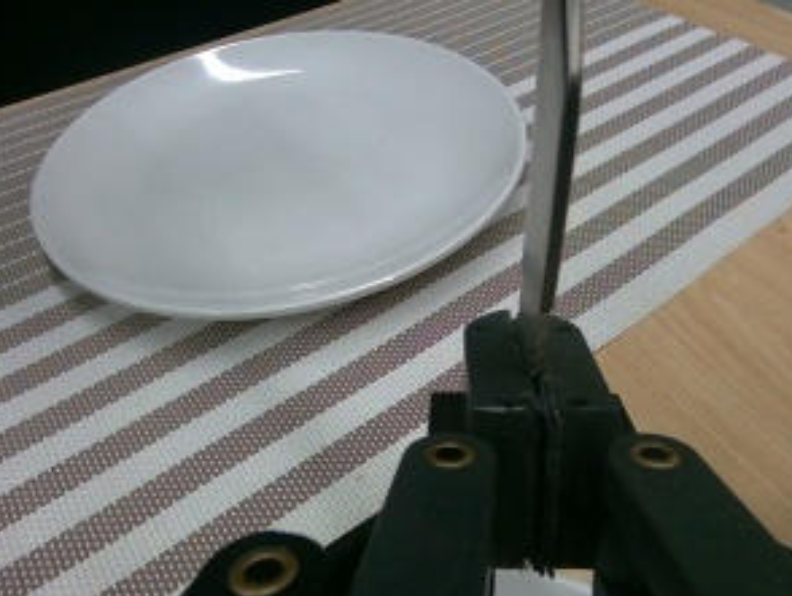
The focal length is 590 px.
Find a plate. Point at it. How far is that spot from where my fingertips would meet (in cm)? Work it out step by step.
Where the fingertips would meet: at (513, 357), depth ≈ 11.2 cm
Plate: at (289, 163), depth ≈ 25.9 cm
Forward = object depth - fingertip depth = 25.9 - 11.2 = 14.7 cm
Right of the fingertips ≈ -8.7 cm
Down from the fingertips ≈ -7.7 cm
Distance = sqrt(forward^2 + right^2 + down^2) = sqrt(14.7^2 + (-8.7)^2 + (-7.7)^2) = 18.7 cm
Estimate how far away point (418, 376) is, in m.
0.19
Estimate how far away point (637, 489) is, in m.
0.06
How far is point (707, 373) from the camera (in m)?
0.19
